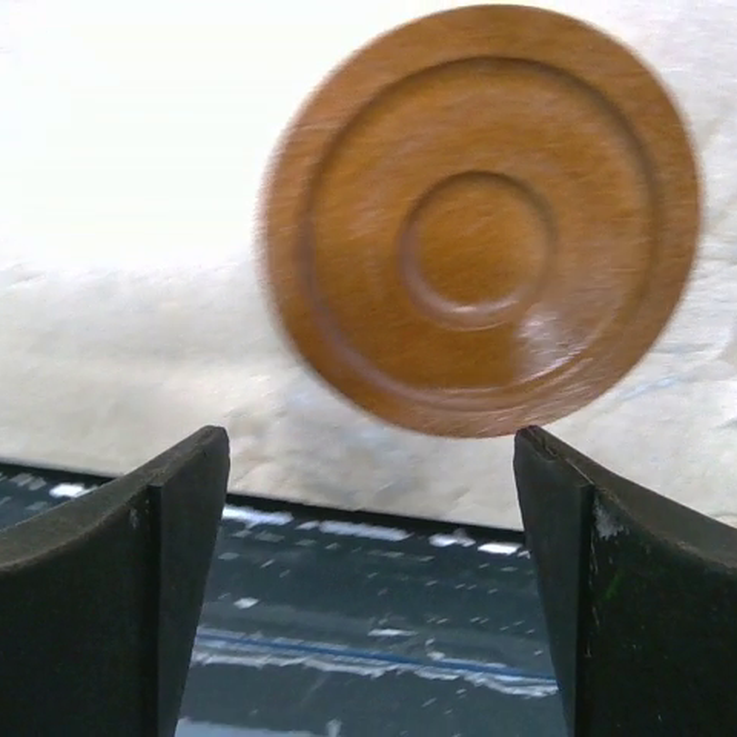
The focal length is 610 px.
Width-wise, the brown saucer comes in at 11 cm.
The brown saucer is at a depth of 15 cm.
